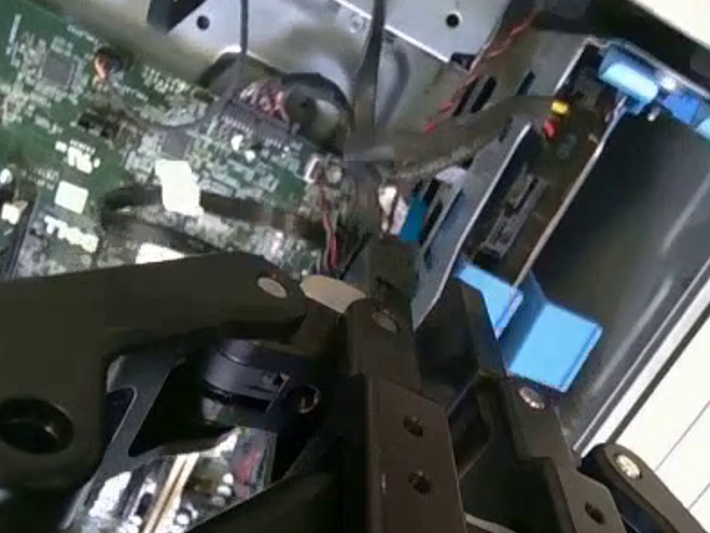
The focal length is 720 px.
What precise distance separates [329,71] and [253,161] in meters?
0.06

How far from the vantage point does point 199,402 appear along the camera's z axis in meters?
0.10

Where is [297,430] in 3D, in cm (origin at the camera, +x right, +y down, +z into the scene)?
(-0.9, 2.6, 11.0)

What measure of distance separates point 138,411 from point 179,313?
14mm

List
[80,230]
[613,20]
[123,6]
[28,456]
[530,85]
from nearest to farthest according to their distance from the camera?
[28,456] → [613,20] → [530,85] → [123,6] → [80,230]

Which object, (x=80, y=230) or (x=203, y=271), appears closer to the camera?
(x=203, y=271)

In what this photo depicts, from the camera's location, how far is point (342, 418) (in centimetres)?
9.4

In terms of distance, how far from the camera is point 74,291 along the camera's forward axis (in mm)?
87

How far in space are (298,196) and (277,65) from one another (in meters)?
0.06

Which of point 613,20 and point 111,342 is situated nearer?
point 111,342

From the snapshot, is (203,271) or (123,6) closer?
(203,271)

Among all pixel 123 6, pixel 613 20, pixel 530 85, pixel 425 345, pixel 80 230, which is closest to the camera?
pixel 425 345

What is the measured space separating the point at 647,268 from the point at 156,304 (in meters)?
0.20

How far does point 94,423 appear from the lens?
2.78 inches

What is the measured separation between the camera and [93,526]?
16.37 inches

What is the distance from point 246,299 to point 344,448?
0.089 feet

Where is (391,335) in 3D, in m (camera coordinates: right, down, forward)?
(0.006, 0.011, 0.114)

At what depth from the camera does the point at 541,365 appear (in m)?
0.23

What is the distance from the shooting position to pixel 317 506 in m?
0.08

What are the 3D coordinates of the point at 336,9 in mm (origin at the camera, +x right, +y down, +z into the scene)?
(-8, -115, 333)

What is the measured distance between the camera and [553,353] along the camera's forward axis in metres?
0.23

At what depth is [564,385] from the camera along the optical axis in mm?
232

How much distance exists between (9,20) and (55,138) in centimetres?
5.1
